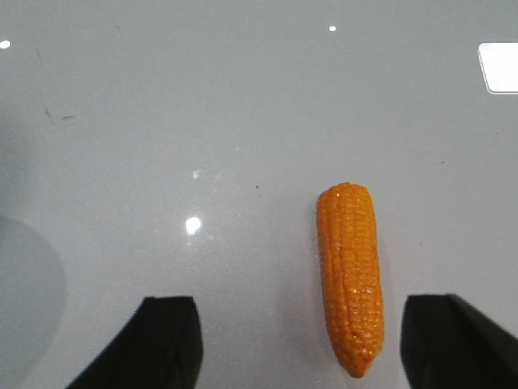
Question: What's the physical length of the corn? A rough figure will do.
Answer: Approximately 13 cm.

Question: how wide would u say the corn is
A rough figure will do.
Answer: Approximately 4 cm.

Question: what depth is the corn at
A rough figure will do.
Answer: Approximately 30 cm.

